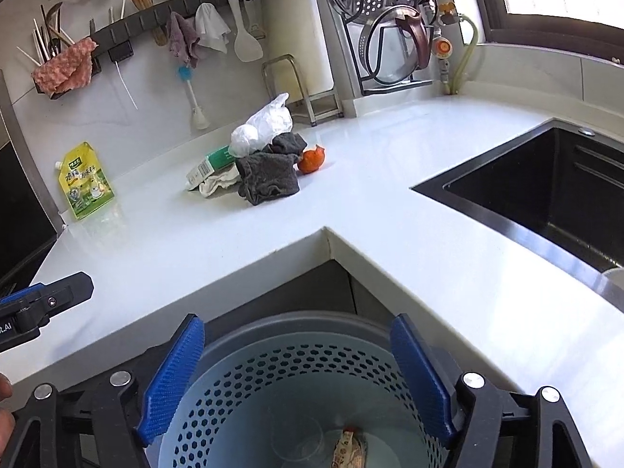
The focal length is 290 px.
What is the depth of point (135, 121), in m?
0.616
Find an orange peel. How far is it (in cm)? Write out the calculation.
Location: (310, 159)
Endpoints: (304, 174), (320, 145)
Size in pixels = sqrt((320 - 304)^2 + (174 - 145)^2) = 33 px
Physical size ≈ 4.2 cm
Depth = focal length * physical size / size in pixels = 290 * 4.2 / 33 = 36.9 cm
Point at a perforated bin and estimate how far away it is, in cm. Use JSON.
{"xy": [248, 382], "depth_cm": 29.7}
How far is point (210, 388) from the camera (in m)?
0.270
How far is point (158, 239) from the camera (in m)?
0.342
